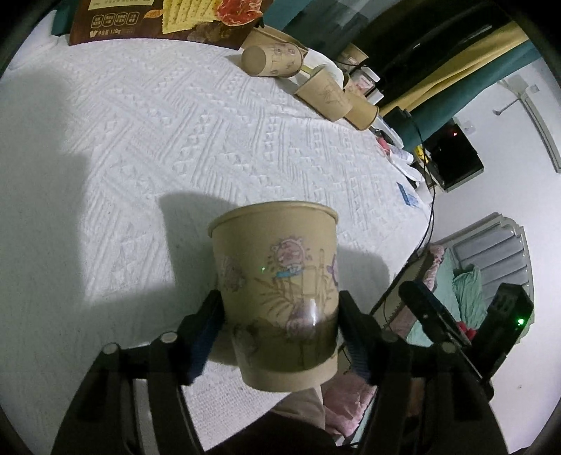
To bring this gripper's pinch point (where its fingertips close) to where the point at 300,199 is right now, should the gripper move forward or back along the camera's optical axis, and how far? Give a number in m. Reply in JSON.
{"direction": "forward", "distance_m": 0.072}

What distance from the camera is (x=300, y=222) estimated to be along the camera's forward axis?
0.287ft

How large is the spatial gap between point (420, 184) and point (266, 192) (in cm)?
50.3

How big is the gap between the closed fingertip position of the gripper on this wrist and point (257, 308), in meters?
0.049

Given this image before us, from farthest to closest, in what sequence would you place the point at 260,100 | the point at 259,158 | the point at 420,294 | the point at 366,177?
the point at 366,177 > the point at 260,100 > the point at 259,158 > the point at 420,294

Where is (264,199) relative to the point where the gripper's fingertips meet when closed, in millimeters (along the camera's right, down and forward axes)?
(-11, -67, 47)

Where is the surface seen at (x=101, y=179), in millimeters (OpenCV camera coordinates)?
(-118, -40, 103)

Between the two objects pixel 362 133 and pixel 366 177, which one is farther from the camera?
pixel 362 133

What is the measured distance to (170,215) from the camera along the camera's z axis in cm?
12.7

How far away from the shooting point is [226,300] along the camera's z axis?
0.092 m

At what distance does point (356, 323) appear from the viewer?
0.082m

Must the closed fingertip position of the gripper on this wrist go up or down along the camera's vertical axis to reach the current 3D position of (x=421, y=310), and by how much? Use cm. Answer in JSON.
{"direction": "down", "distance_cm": 2.8}

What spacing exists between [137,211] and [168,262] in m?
0.039

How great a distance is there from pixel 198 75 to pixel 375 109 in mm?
338

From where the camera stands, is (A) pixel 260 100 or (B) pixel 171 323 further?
(A) pixel 260 100

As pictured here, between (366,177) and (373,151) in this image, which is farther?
(373,151)

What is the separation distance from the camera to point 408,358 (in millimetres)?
54

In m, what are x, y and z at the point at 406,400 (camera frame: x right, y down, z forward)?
(0.035, 0.044, 0.038)

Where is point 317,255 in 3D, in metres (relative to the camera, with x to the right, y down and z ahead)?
(0.017, 0.007, 0.090)

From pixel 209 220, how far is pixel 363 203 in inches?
8.32

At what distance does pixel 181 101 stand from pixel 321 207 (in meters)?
0.185

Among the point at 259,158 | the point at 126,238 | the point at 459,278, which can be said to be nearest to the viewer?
the point at 126,238

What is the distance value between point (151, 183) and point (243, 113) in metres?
0.141

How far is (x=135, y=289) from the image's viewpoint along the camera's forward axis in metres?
0.098

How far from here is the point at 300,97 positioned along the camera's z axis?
31.2cm

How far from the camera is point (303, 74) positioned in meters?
0.392

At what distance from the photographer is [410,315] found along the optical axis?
2.706ft
